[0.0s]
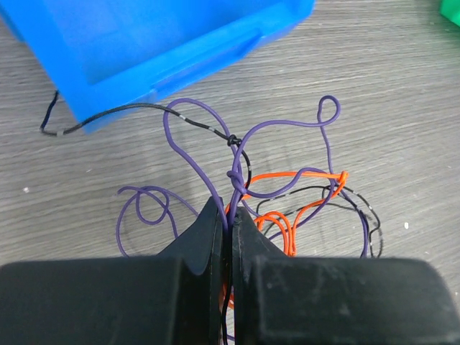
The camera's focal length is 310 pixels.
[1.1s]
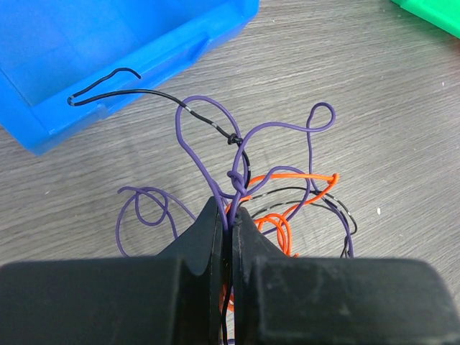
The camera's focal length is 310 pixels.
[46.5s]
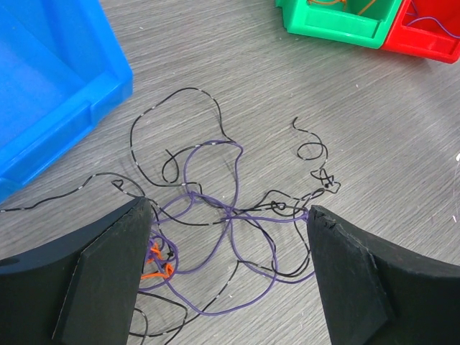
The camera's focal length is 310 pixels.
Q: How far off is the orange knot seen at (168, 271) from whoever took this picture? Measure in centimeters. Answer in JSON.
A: {"answer_cm": 25.3}
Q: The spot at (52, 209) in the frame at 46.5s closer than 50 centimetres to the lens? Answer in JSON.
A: {"answer": true}
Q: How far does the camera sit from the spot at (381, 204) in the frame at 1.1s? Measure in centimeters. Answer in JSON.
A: {"answer_cm": 29.3}
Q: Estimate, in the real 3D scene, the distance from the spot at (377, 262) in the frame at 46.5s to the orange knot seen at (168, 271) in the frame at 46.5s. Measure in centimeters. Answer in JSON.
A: {"answer_cm": 20.3}
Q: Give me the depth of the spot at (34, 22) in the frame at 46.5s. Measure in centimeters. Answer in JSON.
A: {"answer_cm": 24.5}
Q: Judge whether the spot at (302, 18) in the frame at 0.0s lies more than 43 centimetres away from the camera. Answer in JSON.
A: {"answer": false}
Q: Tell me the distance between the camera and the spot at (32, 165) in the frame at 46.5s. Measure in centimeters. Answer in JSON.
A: {"answer_cm": 21.3}
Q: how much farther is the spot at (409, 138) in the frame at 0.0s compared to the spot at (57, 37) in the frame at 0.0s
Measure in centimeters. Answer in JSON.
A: {"answer_cm": 17.8}
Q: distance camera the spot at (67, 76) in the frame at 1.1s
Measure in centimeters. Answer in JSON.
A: {"answer_cm": 20.0}
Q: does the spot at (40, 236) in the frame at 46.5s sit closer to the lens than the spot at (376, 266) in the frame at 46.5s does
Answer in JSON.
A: {"answer": false}
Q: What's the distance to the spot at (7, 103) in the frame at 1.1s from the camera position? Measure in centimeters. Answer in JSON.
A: {"answer_cm": 12.3}
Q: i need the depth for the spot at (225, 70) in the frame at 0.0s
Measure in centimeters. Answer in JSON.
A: {"answer_cm": 23.1}
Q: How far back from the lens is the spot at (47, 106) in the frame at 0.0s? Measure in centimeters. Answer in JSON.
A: {"answer_cm": 19.3}
